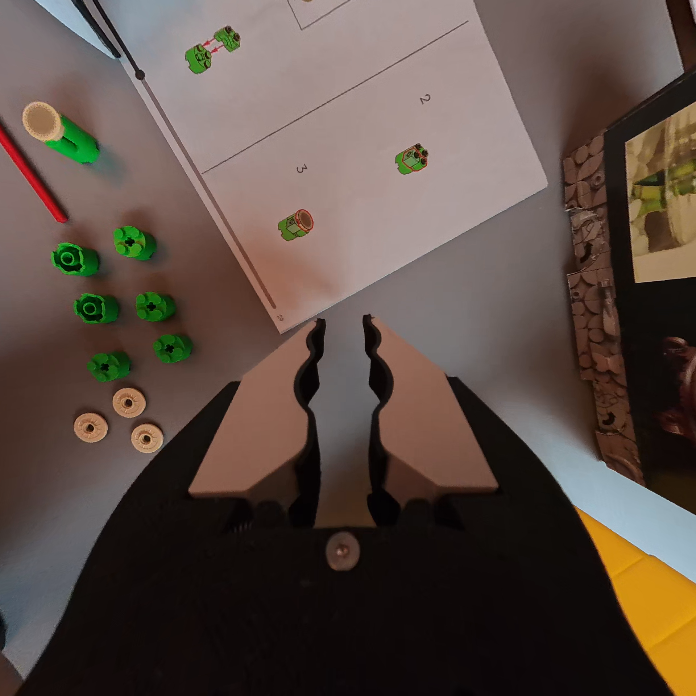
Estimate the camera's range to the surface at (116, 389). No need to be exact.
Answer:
Its depth is about 17 cm.
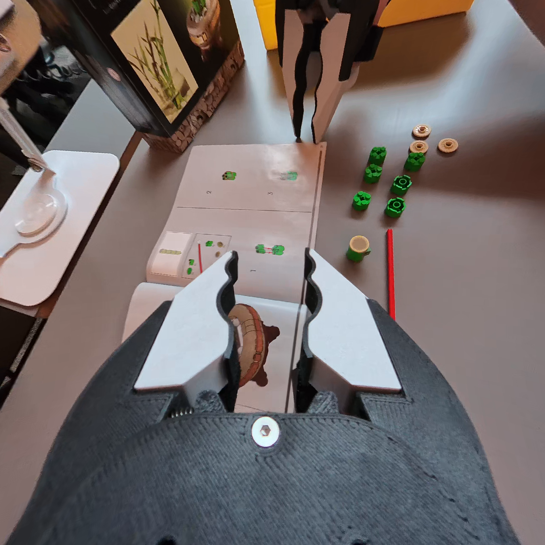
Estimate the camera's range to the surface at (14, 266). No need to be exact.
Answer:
Its depth is about 29 cm.
